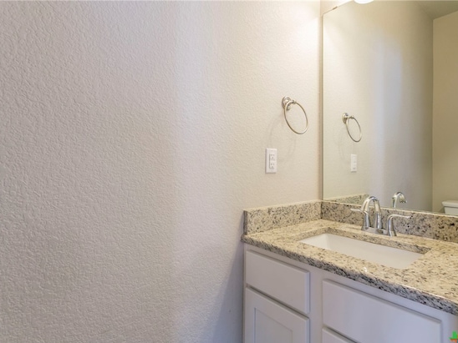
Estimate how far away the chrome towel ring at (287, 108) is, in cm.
123.9
